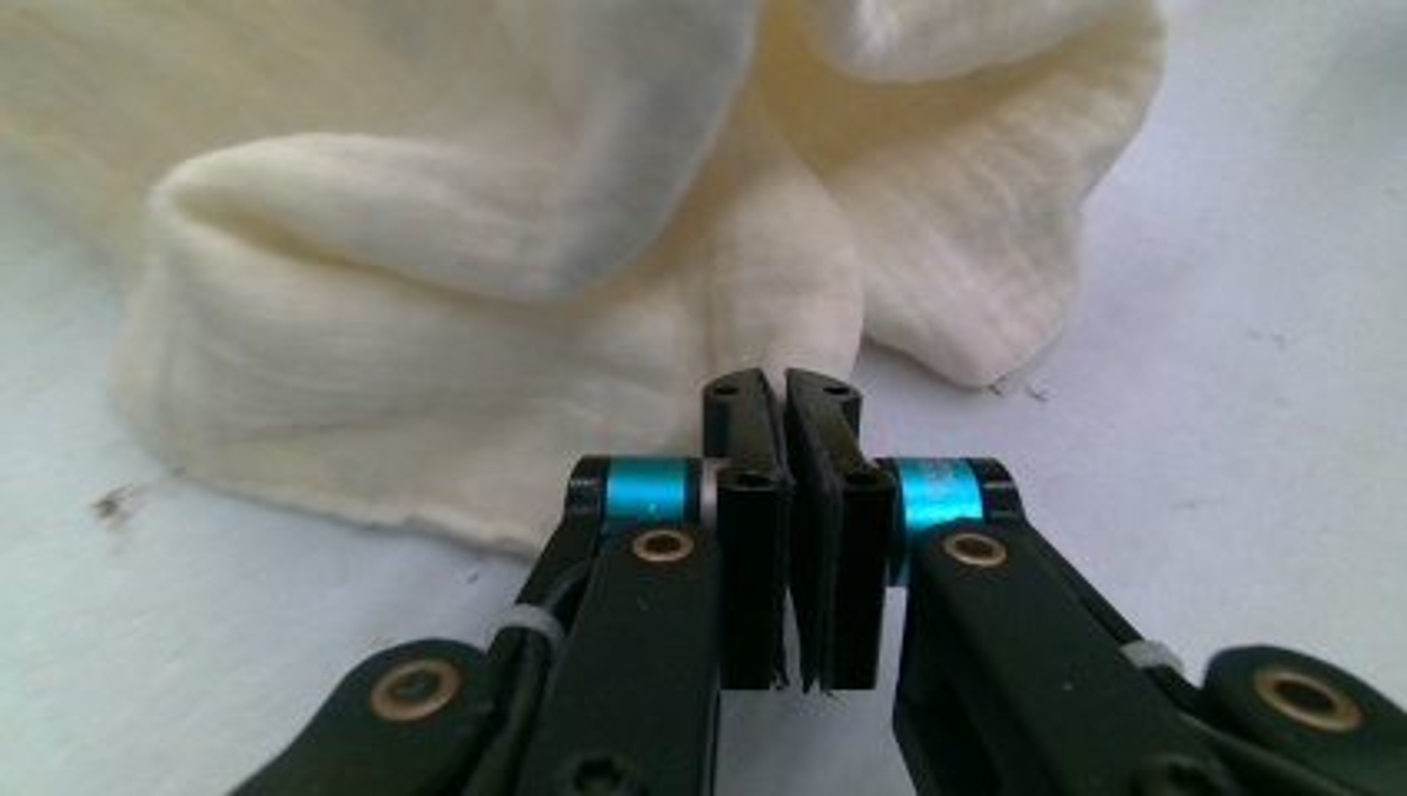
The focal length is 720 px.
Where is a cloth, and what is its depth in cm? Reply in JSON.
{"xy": [396, 339], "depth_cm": 9.3}
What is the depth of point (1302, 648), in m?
0.11
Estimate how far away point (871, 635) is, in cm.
7.8
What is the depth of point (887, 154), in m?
0.12
